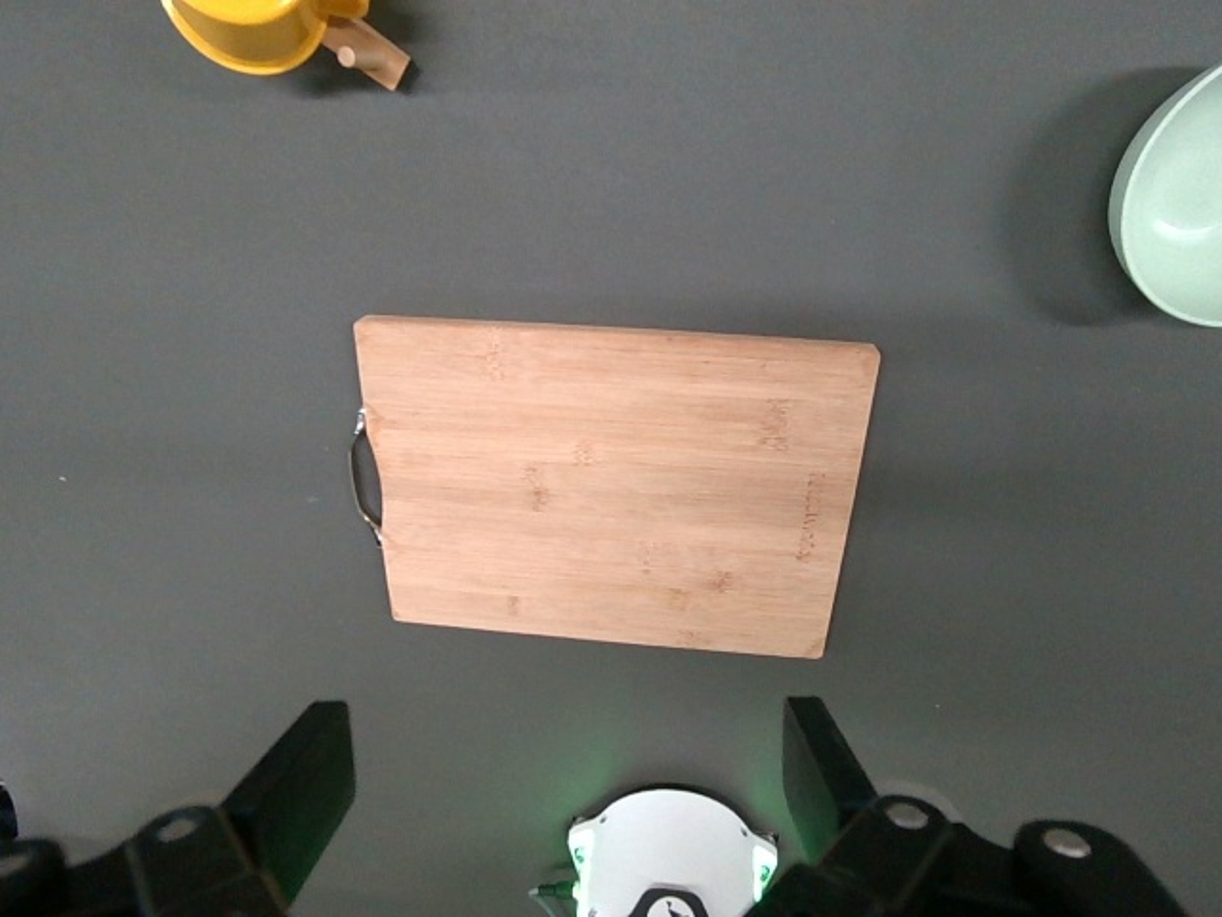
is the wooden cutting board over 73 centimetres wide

no

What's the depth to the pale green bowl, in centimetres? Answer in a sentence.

Relative to the camera, the pale green bowl sits at a depth of 39.7 centimetres.

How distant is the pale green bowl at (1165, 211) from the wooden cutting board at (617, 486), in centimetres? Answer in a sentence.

The distance separating the wooden cutting board at (617, 486) and the pale green bowl at (1165, 211) is roughly 34.9 centimetres.

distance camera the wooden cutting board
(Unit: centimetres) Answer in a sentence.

The estimated depth of the wooden cutting board from the camera is 50.2 centimetres.

